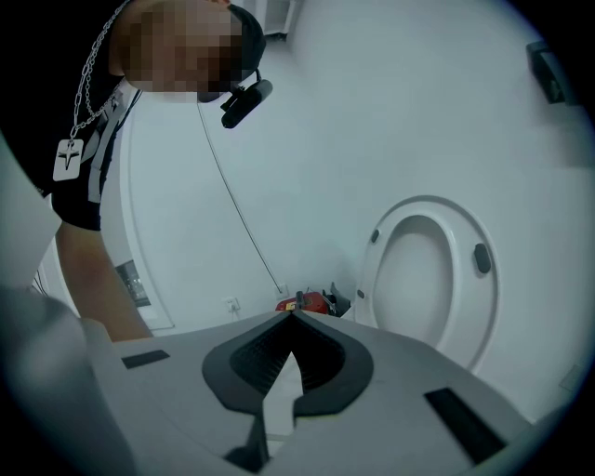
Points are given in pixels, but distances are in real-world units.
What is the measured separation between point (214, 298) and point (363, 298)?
0.83 meters

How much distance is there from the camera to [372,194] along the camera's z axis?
676mm

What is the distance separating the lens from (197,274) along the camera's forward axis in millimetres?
730

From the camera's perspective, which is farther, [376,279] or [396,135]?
[396,135]

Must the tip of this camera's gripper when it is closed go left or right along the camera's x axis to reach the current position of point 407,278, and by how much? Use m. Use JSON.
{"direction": "right", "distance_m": 0.265}

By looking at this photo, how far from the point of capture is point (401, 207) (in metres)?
0.27

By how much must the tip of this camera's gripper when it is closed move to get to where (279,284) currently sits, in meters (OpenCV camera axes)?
(-0.104, 0.215, 0.738)

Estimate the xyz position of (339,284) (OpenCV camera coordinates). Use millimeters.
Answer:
(298, 303, 939)

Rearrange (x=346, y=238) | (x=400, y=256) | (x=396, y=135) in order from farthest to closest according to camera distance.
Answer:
(x=346, y=238) → (x=396, y=135) → (x=400, y=256)

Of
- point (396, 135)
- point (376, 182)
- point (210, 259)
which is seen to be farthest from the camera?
point (210, 259)

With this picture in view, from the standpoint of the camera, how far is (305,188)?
813 mm

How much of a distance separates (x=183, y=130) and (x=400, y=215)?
1178 mm

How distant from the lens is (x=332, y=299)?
2.357ft

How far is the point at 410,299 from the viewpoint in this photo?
25.4 centimetres

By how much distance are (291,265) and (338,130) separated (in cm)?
90.8

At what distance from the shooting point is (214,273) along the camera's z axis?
2.469ft

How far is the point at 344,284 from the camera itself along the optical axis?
0.95m

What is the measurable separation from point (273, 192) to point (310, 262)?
0.48 meters

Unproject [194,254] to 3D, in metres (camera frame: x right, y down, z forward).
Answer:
(-0.598, 0.079, 0.714)

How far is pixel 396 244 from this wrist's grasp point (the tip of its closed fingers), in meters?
0.32

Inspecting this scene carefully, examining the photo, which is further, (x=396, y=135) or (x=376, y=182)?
(x=376, y=182)

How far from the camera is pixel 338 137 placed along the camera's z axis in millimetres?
754

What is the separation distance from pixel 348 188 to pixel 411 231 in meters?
0.64

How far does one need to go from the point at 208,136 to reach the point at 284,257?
883mm

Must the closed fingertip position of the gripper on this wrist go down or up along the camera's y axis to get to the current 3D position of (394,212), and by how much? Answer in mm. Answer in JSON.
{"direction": "up", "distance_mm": 120}

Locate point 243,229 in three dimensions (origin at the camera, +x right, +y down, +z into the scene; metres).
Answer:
(-0.306, -0.066, 0.763)

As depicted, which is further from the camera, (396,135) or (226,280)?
(226,280)
